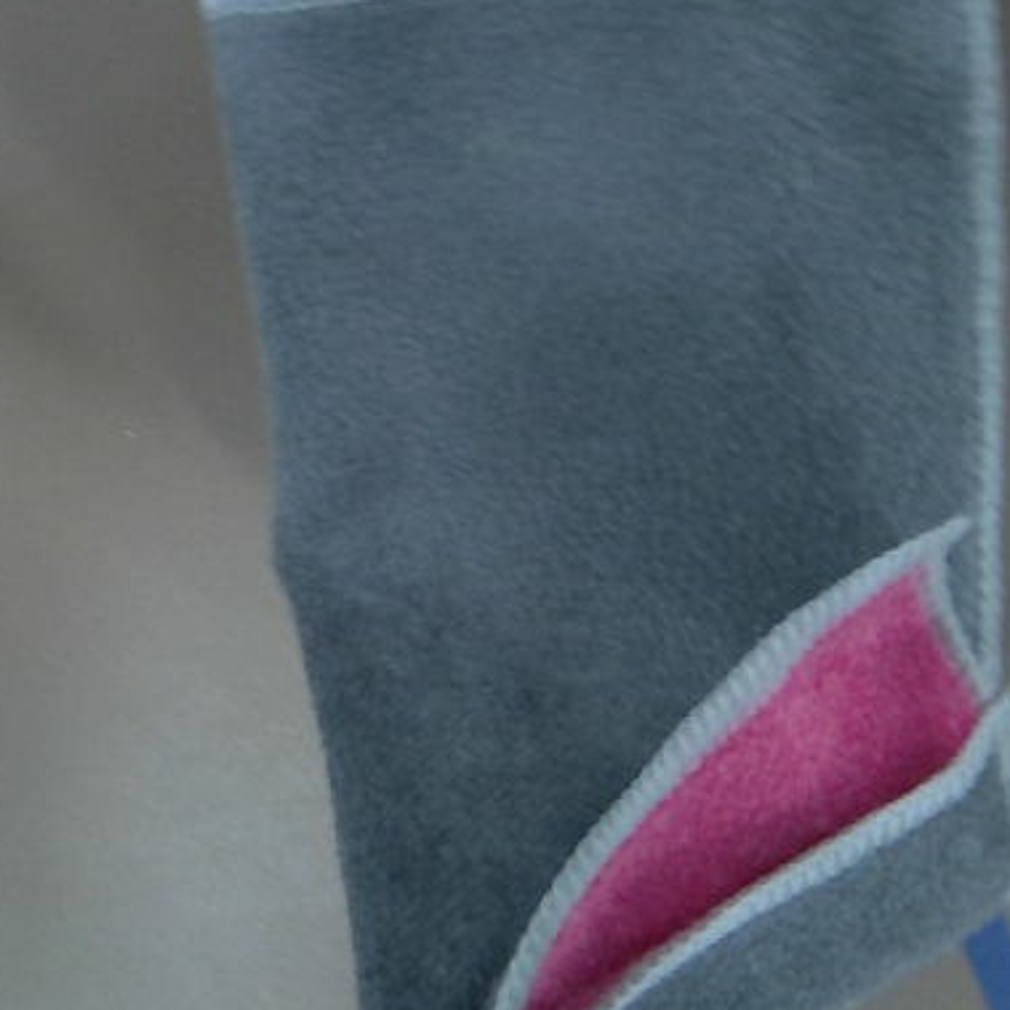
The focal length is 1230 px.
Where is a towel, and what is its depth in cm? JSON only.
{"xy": [619, 211], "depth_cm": 20.6}
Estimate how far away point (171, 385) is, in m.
0.25
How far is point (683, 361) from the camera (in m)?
0.21
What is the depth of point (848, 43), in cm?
18.7
